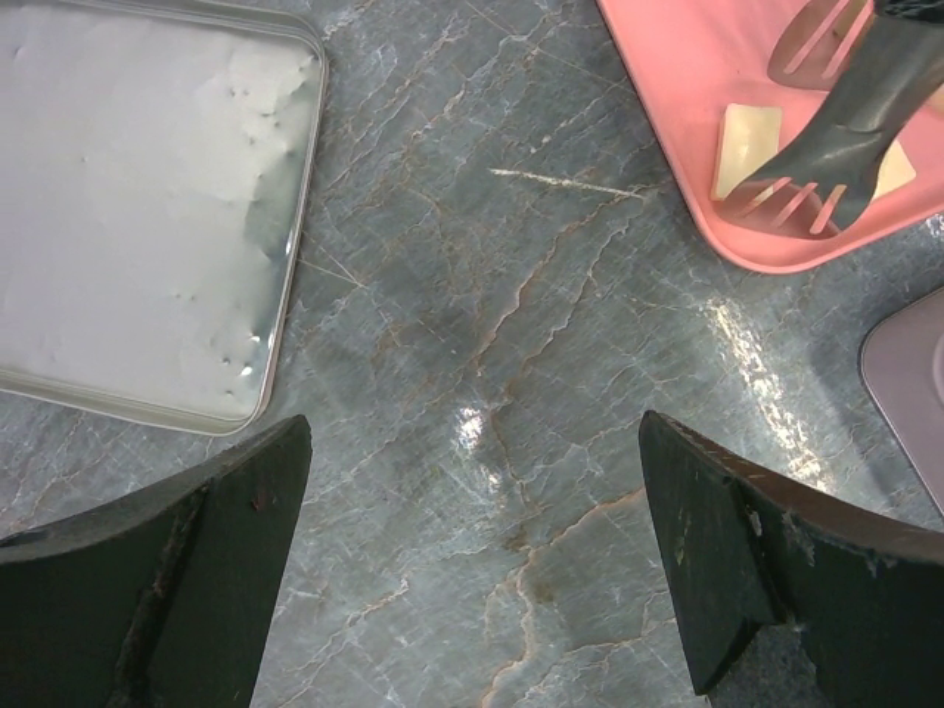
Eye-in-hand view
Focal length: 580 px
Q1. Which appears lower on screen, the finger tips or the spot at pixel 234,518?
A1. the spot at pixel 234,518

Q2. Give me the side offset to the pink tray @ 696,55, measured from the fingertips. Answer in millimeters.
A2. right by 91

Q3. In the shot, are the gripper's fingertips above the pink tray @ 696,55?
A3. no

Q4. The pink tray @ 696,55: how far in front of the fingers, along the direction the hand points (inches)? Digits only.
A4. 6.5

